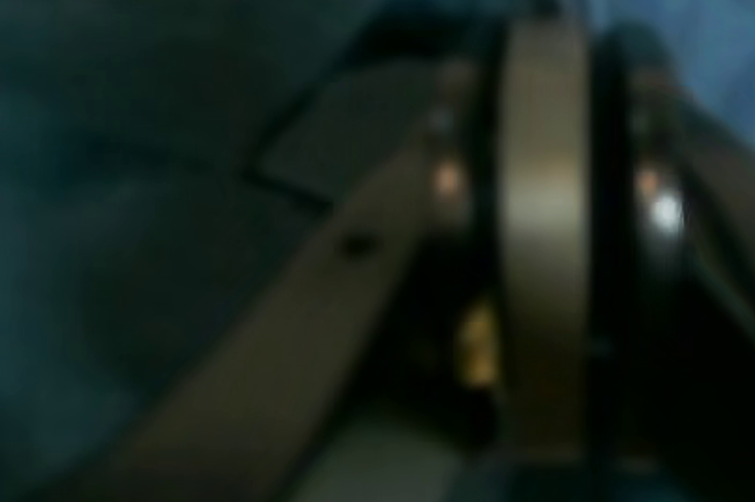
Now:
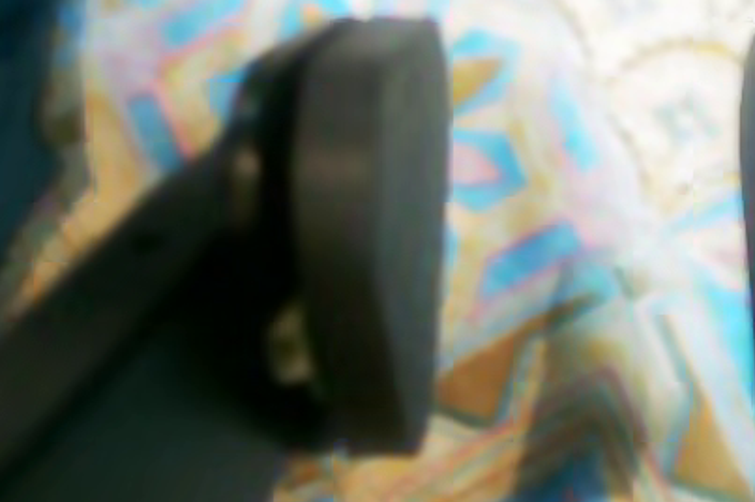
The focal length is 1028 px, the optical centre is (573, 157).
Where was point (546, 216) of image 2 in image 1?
hidden
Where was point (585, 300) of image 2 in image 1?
hidden
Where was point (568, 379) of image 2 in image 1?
hidden
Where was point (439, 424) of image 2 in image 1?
hidden
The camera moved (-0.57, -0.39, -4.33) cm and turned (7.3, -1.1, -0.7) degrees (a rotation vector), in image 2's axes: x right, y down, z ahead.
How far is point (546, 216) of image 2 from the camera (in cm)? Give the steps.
In image 1: hidden, so can't triangulate
Estimated depth: about 21.0 cm
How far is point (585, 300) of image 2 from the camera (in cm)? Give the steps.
In image 1: hidden, so can't triangulate
Estimated depth: about 20.8 cm
